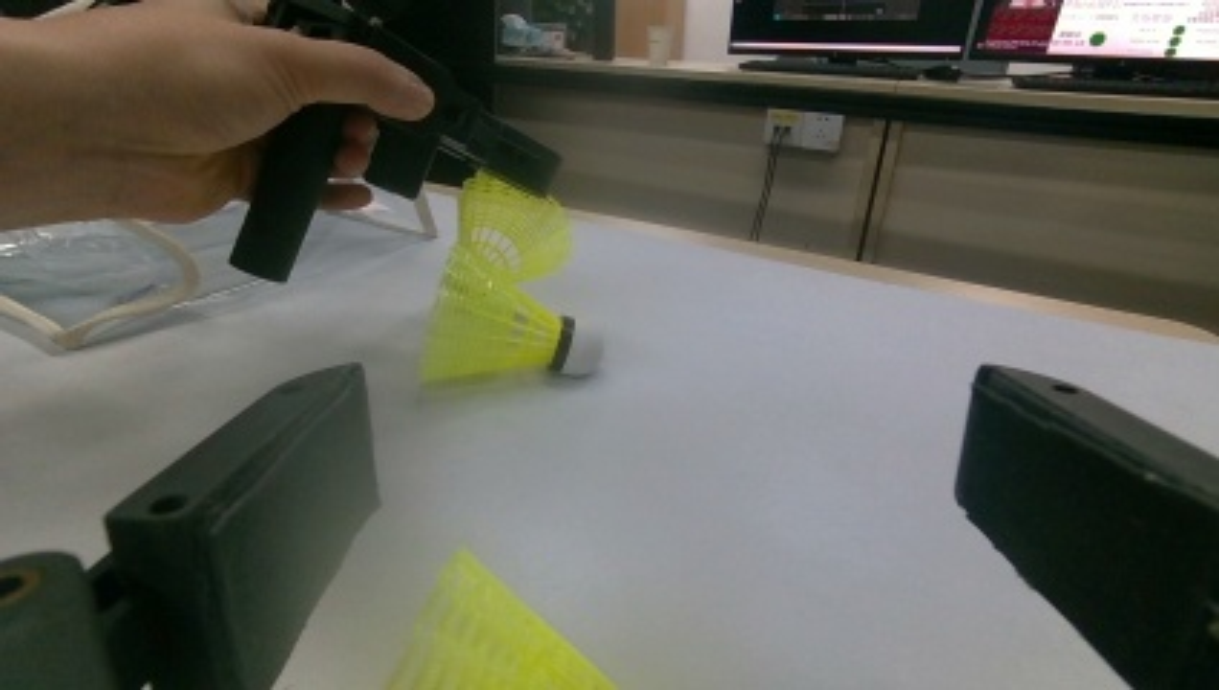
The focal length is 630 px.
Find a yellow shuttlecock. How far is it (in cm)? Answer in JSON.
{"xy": [513, 225], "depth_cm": 30.4}
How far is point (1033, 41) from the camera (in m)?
1.44
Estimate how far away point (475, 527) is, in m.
0.20
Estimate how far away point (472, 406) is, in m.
0.27
